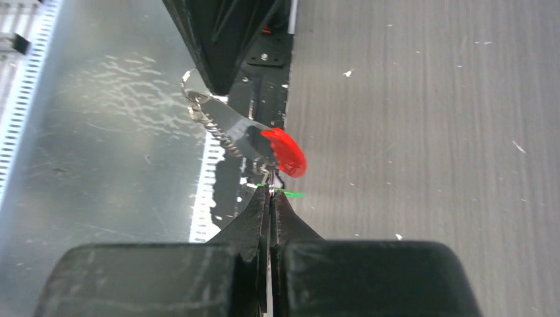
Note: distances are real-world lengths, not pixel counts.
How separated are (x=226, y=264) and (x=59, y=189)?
56.7cm

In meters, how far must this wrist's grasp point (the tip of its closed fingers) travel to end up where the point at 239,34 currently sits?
0.096

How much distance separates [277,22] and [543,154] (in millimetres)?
485

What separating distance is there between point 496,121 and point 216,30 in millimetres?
491

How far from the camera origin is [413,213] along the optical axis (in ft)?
1.431

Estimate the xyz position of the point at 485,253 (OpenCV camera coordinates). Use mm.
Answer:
(309, 135, 418)

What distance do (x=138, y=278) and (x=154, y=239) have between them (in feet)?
1.528

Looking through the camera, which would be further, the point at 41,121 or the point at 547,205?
the point at 41,121

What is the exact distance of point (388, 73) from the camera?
486mm

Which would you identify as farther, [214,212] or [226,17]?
[214,212]

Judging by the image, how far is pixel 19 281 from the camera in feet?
1.474

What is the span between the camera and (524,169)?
439mm

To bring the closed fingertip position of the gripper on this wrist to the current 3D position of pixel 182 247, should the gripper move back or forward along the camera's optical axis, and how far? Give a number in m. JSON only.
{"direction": "back", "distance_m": 0.114}

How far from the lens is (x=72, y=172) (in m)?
0.482

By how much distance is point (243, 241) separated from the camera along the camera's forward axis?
8.2 cm

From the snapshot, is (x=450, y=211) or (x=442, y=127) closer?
(x=450, y=211)

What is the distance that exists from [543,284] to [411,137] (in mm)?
275

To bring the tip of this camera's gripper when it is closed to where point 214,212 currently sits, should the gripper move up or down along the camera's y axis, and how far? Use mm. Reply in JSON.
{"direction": "down", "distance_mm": 63}

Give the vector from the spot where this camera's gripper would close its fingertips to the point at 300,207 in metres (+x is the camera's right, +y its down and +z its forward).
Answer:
(0.041, 0.053, 0.300)

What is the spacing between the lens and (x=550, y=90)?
0.462 metres

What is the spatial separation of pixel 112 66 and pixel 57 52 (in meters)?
0.118

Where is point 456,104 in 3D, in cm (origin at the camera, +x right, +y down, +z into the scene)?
(29.7, -9.5, 46.7)

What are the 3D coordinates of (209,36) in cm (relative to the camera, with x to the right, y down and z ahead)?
(-3.7, -6.9, 15.7)

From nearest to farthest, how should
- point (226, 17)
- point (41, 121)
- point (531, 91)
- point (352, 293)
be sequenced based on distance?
point (352, 293), point (226, 17), point (531, 91), point (41, 121)

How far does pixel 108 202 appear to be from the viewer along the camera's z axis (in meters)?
0.467

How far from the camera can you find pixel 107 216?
1.515 feet

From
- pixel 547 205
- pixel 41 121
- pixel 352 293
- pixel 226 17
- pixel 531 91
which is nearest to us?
pixel 352 293
